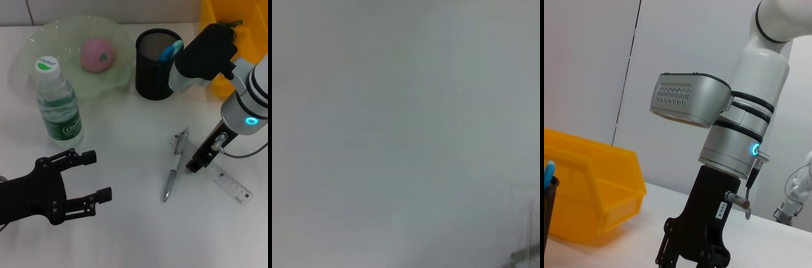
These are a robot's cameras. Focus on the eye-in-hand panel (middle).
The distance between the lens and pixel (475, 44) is 0.216 m.
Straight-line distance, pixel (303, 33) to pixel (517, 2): 0.105 m.
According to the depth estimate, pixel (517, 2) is 0.219 m from the camera.
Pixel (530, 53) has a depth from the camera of 0.212 m.
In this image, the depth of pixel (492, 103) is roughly 0.208 m.
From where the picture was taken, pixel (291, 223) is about 0.205 m away.
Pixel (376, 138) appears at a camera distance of 0.210 m.
